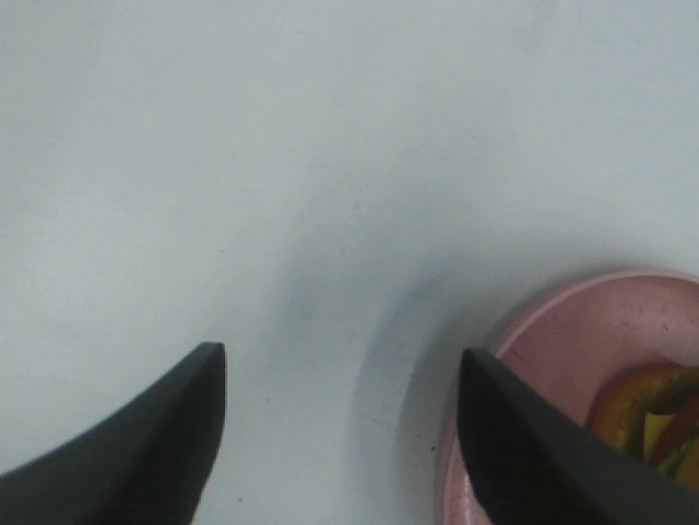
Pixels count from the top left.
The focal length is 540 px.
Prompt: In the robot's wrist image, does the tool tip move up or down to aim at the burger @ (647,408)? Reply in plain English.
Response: To point right at the burger @ (647,408), the image-frame shift for the gripper is down.

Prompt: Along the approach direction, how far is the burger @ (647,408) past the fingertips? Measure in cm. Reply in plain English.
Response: The along-axis distance from the fingertips to the burger @ (647,408) works out to 10.7cm.

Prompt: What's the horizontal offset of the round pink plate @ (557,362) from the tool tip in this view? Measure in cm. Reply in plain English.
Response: Centering the tool tip on the round pink plate @ (557,362) calls for a sideways translation of 10.1cm right.

